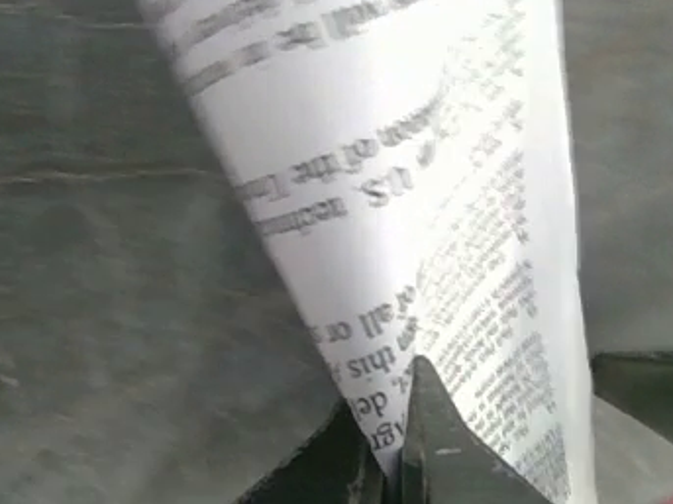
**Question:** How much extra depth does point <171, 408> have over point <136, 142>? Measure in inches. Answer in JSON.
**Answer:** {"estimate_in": 1.1}

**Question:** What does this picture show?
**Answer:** A white sheet of paper with dark printed text, folded or curled into a tapering shape, is at the gripper's dark fingers above a dark grey surface.

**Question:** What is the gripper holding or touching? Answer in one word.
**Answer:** Paper

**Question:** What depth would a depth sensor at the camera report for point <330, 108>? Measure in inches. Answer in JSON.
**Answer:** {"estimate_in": 4.2}

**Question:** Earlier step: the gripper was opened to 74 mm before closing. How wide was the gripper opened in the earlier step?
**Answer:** The gripper was opened to 74 mm.

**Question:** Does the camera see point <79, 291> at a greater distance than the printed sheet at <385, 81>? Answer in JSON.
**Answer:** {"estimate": true}

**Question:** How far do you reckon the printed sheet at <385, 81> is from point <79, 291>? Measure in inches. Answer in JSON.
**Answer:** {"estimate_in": 3.5}

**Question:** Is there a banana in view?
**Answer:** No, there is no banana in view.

